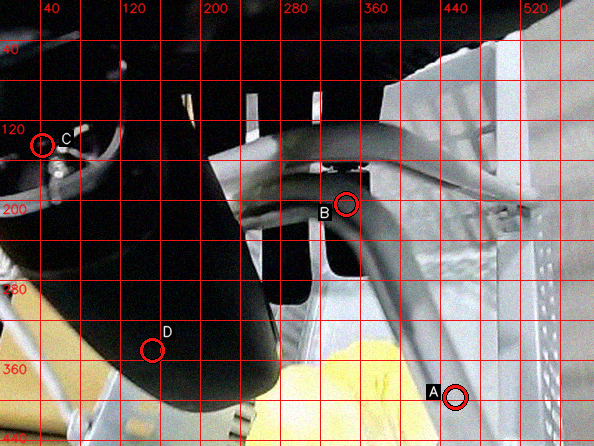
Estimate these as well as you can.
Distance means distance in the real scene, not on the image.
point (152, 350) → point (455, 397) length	8.0 centimetres
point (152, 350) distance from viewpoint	7.2 centimetres
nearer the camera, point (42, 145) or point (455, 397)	point (42, 145)
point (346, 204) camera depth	9.6 centimetres
